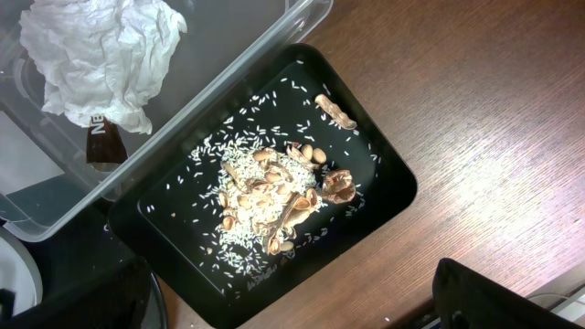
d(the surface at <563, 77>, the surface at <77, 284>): 589 mm
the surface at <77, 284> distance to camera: 363 mm
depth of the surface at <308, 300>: 362 mm
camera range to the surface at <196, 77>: 302 mm
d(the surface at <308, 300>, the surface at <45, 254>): 324 mm
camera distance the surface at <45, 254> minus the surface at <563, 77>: 62 mm
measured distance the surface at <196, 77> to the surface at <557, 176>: 397 mm
